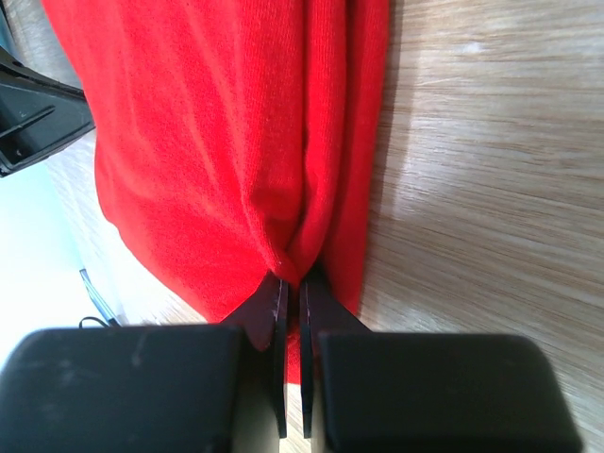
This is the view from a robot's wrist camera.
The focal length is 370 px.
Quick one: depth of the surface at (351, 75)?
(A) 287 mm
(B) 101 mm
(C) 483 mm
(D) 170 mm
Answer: B
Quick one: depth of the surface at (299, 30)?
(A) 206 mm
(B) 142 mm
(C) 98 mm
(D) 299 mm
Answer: C
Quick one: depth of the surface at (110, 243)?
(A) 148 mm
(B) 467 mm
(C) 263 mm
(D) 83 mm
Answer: B
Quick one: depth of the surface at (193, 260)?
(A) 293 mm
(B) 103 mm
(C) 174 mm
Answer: C
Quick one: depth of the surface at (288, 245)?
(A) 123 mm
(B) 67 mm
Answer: A
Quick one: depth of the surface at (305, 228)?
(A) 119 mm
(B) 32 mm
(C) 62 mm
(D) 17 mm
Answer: A
